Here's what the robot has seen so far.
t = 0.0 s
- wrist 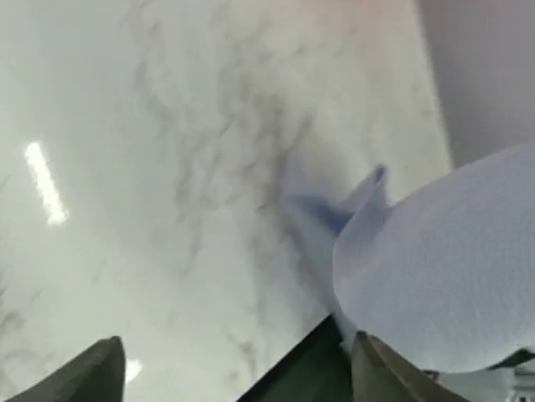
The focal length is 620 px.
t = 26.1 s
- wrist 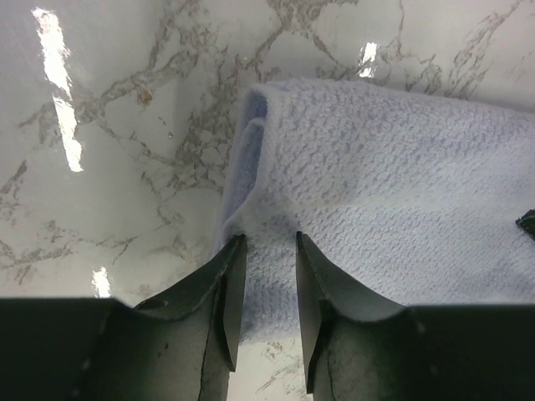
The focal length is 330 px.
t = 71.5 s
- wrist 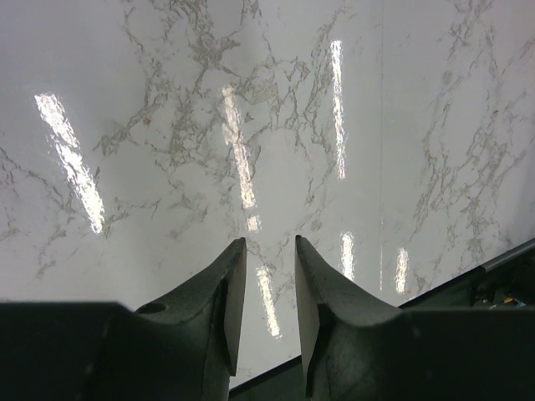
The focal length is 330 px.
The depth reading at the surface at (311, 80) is 262 mm.
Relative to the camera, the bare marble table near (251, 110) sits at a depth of 251 mm.
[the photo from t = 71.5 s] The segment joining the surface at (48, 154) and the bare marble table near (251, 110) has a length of 141 mm.
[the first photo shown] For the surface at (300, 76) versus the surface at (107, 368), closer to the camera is the surface at (107, 368).
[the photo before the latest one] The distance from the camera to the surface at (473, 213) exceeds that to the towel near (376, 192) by 41 mm.
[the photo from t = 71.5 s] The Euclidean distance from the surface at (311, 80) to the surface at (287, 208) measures 111 mm.
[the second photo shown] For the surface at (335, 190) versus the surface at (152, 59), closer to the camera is the surface at (152, 59).
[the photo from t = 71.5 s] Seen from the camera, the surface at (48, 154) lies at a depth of 207 mm.
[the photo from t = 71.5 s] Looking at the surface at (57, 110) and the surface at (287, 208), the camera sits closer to the surface at (57, 110).
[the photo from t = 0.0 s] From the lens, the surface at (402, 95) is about 680 mm away.
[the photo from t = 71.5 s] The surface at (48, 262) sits 231 mm from the camera.
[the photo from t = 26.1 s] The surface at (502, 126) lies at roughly 152 mm from the camera.
